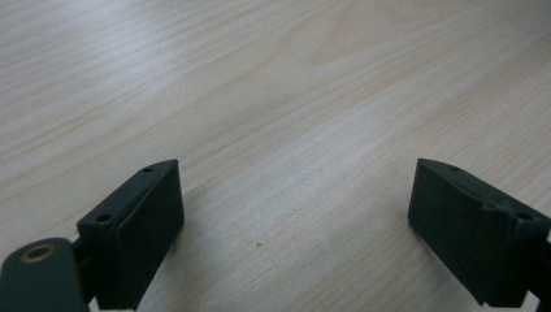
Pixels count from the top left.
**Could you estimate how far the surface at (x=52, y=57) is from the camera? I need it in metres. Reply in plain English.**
The depth of the surface at (x=52, y=57) is 0.140 m.

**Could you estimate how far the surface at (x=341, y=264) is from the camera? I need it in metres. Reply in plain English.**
The depth of the surface at (x=341, y=264) is 0.100 m.

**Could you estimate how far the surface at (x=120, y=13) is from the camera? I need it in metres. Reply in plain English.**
The depth of the surface at (x=120, y=13) is 0.156 m.

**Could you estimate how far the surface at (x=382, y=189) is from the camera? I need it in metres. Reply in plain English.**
The depth of the surface at (x=382, y=189) is 0.113 m.

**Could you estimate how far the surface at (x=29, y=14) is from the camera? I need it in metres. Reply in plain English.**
The depth of the surface at (x=29, y=14) is 0.153 m.

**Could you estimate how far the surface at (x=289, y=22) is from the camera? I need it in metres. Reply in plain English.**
The depth of the surface at (x=289, y=22) is 0.156 m.

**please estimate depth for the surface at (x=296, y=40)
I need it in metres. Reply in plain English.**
Seen from the camera, the surface at (x=296, y=40) lies at a depth of 0.149 m.

